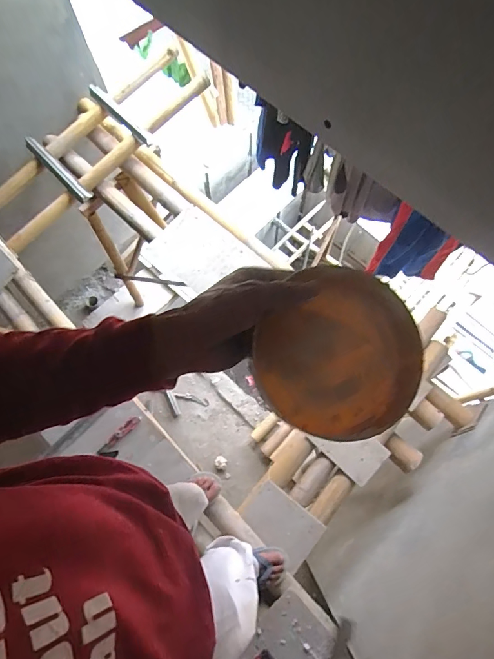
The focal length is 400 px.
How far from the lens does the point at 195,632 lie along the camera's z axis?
422 mm

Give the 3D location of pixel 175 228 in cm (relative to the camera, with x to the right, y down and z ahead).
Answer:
(-31.3, -44.0, 172.4)

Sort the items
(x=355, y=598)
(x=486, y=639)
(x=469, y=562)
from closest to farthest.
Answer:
(x=486, y=639), (x=469, y=562), (x=355, y=598)

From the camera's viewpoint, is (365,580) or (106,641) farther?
(365,580)

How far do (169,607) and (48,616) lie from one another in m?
0.195

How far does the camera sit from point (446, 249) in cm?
193.3

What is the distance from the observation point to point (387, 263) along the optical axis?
199.6cm

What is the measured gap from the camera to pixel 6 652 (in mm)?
205

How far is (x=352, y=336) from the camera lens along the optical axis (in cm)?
36.4

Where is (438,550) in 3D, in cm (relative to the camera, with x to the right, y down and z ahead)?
(53.2, 61.2, 109.6)

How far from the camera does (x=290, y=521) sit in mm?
1349

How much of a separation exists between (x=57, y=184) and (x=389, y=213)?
164.1cm

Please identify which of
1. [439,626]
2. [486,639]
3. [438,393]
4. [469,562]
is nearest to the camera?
[486,639]

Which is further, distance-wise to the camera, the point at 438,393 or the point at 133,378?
the point at 438,393

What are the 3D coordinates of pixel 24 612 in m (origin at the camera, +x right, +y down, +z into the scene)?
(-0.129, 0.164, 0.229)

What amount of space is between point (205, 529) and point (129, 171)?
162.4 centimetres

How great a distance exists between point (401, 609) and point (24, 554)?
109.3cm

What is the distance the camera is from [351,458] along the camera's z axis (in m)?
1.396

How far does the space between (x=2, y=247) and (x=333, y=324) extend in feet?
5.636

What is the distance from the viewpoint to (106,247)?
238.5 cm

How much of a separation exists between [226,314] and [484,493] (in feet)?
3.840

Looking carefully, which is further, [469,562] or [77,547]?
[469,562]

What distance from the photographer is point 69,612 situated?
262mm
